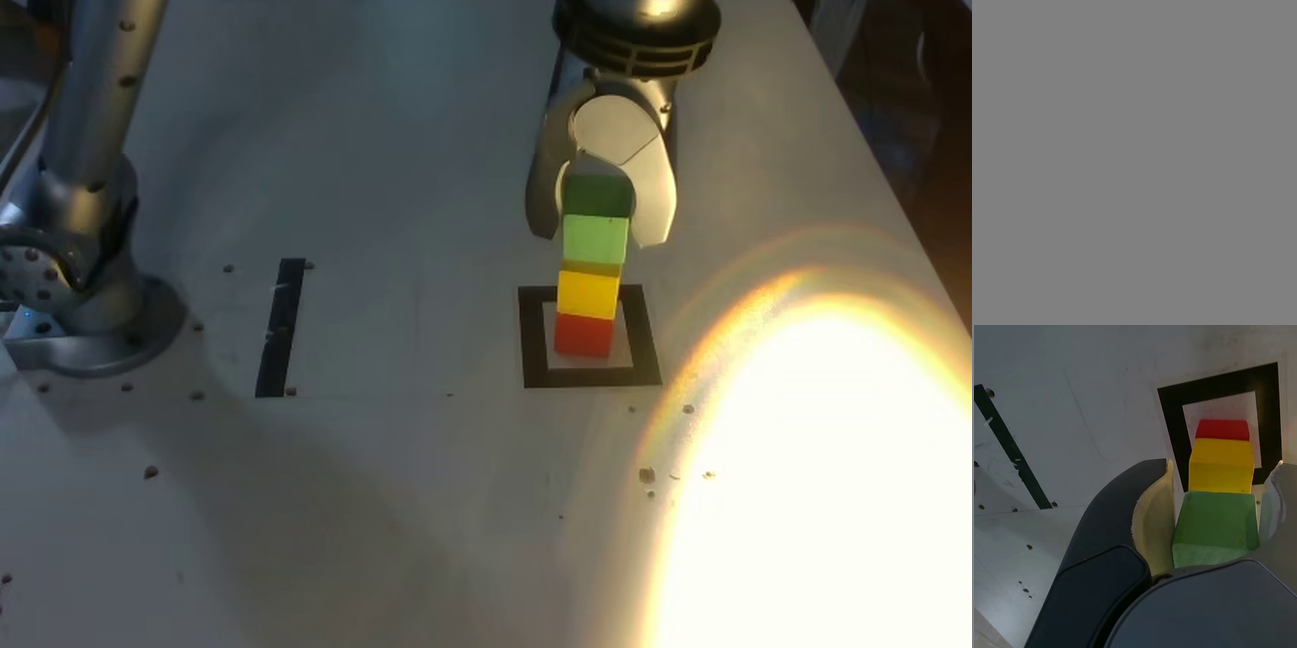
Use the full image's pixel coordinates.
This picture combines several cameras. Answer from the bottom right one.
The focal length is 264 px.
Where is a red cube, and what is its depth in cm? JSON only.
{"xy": [1222, 428], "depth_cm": 21.3}
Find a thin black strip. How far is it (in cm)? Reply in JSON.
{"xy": [1007, 446], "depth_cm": 28.9}
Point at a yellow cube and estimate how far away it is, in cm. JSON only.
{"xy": [1222, 466], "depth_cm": 17.2}
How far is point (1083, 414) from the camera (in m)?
0.251
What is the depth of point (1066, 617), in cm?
6.0
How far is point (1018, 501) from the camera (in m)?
0.333
